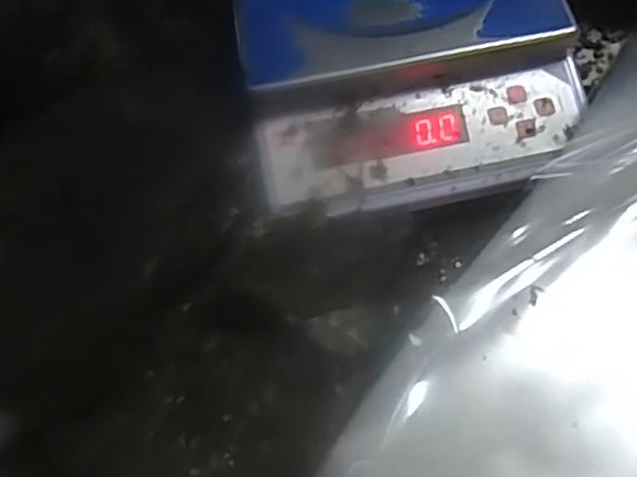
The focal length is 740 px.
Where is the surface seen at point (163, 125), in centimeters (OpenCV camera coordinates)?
(-12.1, -9.1, 59.9)

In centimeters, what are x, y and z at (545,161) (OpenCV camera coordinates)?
(18.5, -6.3, 58.8)

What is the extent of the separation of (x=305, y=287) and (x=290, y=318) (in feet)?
0.080

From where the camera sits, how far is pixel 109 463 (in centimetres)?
52.8

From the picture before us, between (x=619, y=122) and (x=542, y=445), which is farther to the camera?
(x=619, y=122)

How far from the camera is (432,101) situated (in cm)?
60.4

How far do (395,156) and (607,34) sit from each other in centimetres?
28.3

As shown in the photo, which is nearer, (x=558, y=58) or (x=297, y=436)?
(x=297, y=436)

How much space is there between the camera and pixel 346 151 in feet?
1.959

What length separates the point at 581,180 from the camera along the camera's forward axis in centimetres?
58.0

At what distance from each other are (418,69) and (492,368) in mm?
242

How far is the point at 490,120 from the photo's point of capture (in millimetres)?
599

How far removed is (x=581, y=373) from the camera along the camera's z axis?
544mm

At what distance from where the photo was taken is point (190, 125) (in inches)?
23.61

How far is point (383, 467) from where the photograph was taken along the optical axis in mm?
544

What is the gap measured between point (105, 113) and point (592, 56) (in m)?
0.451

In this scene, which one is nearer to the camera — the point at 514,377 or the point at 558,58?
the point at 514,377

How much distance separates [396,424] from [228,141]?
249mm

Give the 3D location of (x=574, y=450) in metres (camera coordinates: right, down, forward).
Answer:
(0.182, 0.148, 0.532)

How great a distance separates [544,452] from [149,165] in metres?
0.354

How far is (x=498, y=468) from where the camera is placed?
53.7cm
